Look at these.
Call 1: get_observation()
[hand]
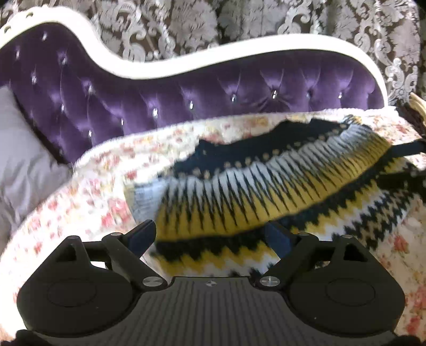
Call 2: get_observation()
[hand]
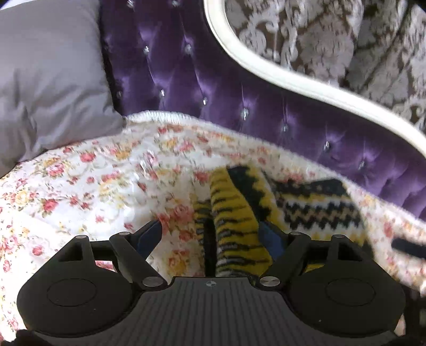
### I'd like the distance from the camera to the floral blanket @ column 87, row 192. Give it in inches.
Roughly 8 inches.

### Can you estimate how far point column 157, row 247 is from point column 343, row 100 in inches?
Roughly 17 inches.

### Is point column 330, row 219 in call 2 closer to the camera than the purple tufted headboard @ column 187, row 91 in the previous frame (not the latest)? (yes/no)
Yes.

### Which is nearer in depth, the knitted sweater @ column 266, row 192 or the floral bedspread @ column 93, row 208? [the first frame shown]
The knitted sweater.

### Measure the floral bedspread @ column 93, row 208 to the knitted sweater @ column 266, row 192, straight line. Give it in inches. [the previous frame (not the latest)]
Roughly 10 inches.

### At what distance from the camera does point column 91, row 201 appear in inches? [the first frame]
Roughly 11 inches.

